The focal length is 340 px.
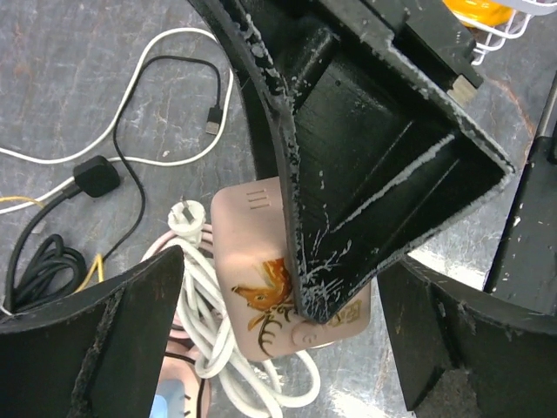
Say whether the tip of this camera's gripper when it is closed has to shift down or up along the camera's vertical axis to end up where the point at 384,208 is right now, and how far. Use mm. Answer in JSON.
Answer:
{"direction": "up", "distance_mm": 19}

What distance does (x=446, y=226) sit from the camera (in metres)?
0.097

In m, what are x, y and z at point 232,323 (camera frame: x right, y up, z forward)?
(-0.019, -0.042, 0.126)

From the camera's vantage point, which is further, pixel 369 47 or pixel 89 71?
pixel 89 71

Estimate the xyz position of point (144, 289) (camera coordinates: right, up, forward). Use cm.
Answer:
(-4.3, -2.4, 10.5)

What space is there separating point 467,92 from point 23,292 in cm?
38.3

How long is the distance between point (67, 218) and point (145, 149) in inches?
4.30

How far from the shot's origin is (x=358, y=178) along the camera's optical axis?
9.8 centimetres

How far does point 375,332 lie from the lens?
32.2 centimetres

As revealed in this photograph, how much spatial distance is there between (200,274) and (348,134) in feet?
0.767

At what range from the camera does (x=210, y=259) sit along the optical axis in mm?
329

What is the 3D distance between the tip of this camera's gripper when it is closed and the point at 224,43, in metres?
0.097

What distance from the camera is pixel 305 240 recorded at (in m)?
0.104

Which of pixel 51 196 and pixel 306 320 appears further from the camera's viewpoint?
pixel 51 196

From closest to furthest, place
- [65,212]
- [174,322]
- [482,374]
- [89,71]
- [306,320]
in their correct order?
1. [482,374]
2. [306,320]
3. [174,322]
4. [65,212]
5. [89,71]

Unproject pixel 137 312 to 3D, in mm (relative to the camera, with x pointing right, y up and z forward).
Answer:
(-43, -30, 99)

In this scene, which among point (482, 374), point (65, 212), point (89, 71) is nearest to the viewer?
point (482, 374)

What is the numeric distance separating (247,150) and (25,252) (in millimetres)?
255

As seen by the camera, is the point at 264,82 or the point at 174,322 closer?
the point at 264,82

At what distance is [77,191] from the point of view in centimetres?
34.1

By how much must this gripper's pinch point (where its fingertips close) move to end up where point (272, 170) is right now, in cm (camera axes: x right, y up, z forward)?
(-0.4, 3.9, 2.9)

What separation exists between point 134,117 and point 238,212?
30.6cm

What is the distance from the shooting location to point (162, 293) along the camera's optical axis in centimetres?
12.0

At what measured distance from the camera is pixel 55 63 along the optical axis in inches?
15.69

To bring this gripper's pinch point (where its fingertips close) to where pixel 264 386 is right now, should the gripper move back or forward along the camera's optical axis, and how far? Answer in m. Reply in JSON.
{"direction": "forward", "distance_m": 0.092}

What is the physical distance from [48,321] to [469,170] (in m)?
0.109

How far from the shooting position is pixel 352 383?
314 mm
